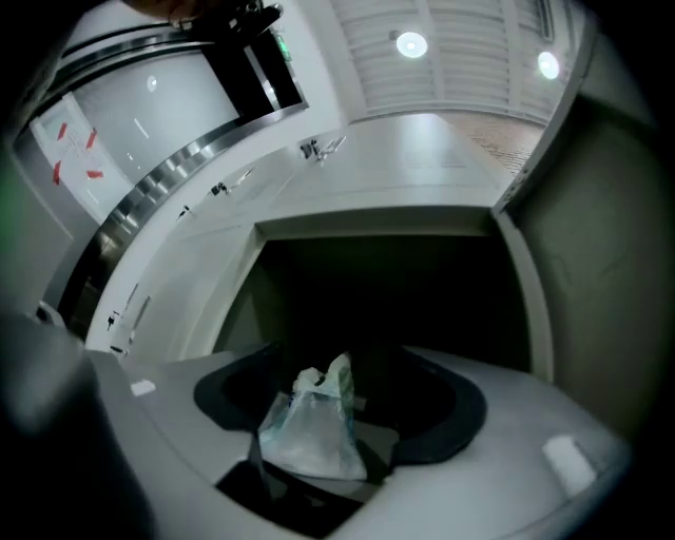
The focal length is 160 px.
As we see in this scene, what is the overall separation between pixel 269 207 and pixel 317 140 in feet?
1.026

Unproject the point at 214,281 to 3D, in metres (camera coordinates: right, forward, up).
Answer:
(-0.133, 0.147, -0.014)

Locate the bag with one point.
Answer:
(311, 426)

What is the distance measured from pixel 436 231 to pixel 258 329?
0.743 feet

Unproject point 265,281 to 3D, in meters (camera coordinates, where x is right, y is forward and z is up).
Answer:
(-0.095, 0.198, -0.018)

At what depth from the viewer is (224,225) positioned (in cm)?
22.6

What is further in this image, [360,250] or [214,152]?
[214,152]

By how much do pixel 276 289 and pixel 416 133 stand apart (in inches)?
13.87

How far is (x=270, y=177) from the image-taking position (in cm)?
28.5

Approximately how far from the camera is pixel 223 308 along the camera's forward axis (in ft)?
0.464

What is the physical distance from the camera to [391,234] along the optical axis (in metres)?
0.139

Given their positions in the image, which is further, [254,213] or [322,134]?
[322,134]

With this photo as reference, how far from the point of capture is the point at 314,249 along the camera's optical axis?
197 millimetres

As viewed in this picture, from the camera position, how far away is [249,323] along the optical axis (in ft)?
0.571

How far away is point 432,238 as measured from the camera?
0.441 feet

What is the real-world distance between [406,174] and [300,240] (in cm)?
14.4

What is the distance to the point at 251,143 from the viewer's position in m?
0.759

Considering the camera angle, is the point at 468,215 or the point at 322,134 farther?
the point at 322,134
